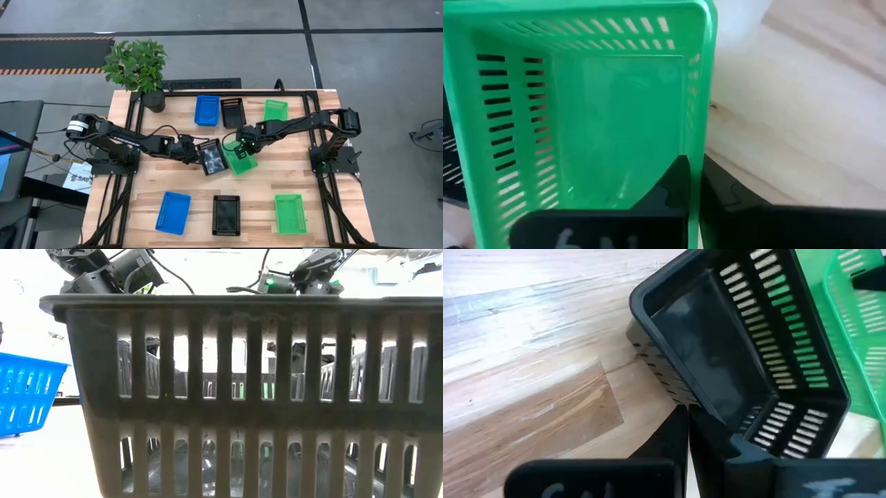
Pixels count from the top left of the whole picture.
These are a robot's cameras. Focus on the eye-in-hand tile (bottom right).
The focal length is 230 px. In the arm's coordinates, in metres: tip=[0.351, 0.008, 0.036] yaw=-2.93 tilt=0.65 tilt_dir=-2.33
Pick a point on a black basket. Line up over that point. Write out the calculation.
Black basket: pixel (720, 352)
Where the gripper would land: (648, 405)
Offset right in the picture ≈ 0.052 m
Offset up in the picture ≈ 0.036 m
Picture right, in the arm's axes = (cos(yaw), sin(yaw)) = (cos(-2.93), sin(-2.93)) = (-0.978, -0.210)
Picture up, in the arm's axes = (-sin(yaw), cos(yaw)) = (0.210, -0.978)
Move = offset right × picture right + offset up × picture up = 0.052 × (-0.978, -0.210) + 0.036 × (0.210, -0.978) = (-0.043, -0.046) m
Target = tip + move = (0.351, 0.008) + (-0.043, -0.046) = (0.308, -0.038) m
Length of the move = √((-0.043)² + (-0.046)²) = 0.063 m
Already lined up (within 0.02 m)? 0.063 ≥ 0.02, so no
